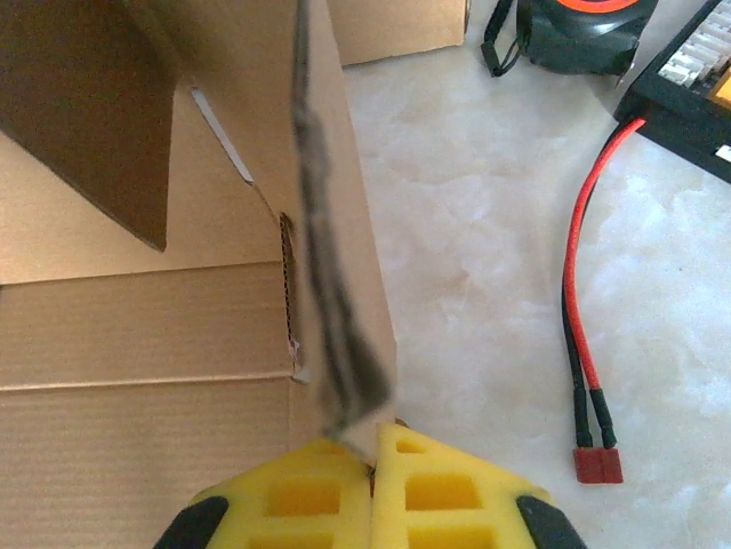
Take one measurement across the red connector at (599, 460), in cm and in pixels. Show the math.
Physical span: about 1.1 cm
Opposite edges: (599, 448), (599, 483)
Apparent span = 483 - 448 = 35 px
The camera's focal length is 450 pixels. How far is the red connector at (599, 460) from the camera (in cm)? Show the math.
Distance from the camera = focal length * physical span / apparent span = 450 * 1.1 / 35 = 14.1 cm
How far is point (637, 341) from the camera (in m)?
0.165
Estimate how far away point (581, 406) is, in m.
0.157
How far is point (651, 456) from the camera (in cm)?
15.2
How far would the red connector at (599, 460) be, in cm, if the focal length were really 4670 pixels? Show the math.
Distance from the camera = focal length * physical span / apparent span = 4670 * 1.1 / 35 = 146.8 cm
